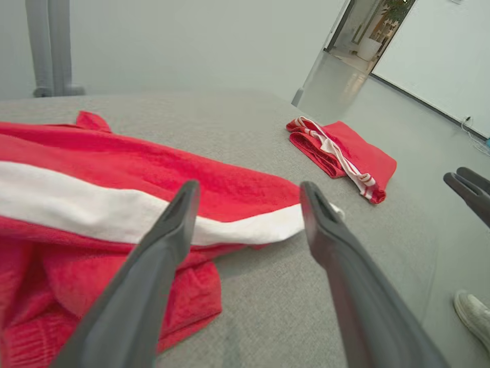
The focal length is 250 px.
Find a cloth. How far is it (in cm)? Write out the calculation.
Location: (347, 157)
Edge pixels: (294, 119), (386, 185)
Span in the image = √((386 - 294)² + (185 - 119)²) = 113 px
Physical span ≈ 18.5 cm
Distance = focal length · physical span / span in the image = 250 · 18.5 / 113 = 40.9 cm
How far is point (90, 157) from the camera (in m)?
0.163
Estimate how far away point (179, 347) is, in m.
0.154
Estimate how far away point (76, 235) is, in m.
0.106
